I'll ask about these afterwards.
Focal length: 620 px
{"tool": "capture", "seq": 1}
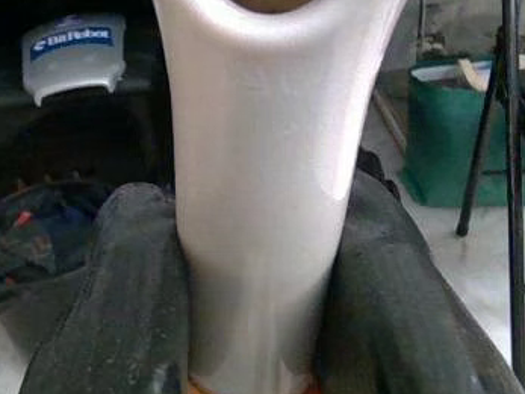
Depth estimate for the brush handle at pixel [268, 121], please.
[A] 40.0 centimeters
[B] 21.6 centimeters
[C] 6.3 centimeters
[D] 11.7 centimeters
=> [C] 6.3 centimeters
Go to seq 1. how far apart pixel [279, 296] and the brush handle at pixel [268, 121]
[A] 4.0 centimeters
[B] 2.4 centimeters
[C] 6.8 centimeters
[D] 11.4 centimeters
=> [B] 2.4 centimeters
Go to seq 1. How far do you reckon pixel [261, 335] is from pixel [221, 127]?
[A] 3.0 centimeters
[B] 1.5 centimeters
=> [A] 3.0 centimeters
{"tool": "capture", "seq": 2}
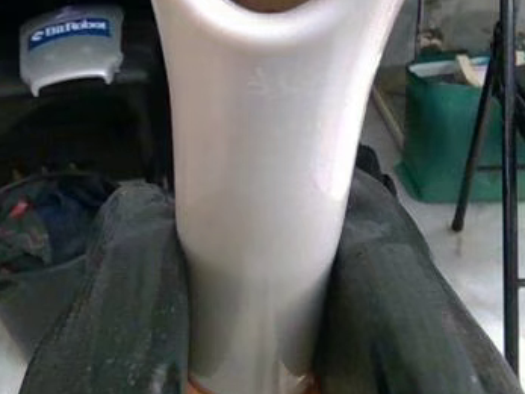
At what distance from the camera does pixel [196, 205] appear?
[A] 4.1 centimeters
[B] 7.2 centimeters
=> [B] 7.2 centimeters
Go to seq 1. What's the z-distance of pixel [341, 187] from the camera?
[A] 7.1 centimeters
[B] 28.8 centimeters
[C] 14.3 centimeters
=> [A] 7.1 centimeters
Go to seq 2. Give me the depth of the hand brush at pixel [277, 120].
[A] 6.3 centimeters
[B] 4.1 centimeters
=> [A] 6.3 centimeters
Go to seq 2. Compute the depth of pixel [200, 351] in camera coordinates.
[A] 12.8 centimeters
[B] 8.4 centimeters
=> [B] 8.4 centimeters
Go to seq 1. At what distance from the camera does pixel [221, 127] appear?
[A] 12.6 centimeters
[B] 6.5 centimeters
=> [B] 6.5 centimeters
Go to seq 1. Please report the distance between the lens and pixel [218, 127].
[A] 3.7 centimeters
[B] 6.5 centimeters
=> [B] 6.5 centimeters
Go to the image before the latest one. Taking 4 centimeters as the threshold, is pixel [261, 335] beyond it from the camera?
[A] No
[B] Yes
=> [B] Yes
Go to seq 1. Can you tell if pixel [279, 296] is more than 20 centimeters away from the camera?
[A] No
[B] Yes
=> [A] No
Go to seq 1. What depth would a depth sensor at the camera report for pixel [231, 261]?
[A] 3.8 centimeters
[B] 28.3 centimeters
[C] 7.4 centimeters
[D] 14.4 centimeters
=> [C] 7.4 centimeters
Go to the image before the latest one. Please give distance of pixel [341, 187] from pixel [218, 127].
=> 1.6 centimeters
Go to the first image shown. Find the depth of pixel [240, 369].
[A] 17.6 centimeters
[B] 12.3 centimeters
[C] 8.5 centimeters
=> [C] 8.5 centimeters
